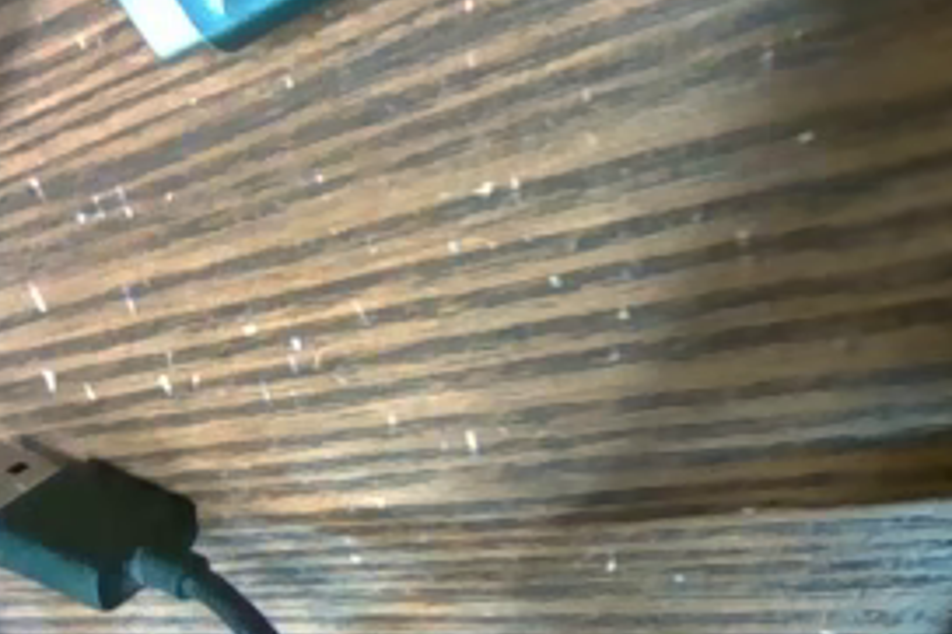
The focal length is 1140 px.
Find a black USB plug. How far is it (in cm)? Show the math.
Location: (71, 520)
Edges: (31, 580), (85, 458)
Size in pixels = √((85 - 31)² + (580 - 458)²) = 133 px
True size ≈ 1.6 cm
Depth = focal length · true size / size in pixels = 1140 · 1.6 / 133 = 13.7 cm
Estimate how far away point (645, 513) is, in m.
0.106
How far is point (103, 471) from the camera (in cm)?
13.7
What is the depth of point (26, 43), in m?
0.117
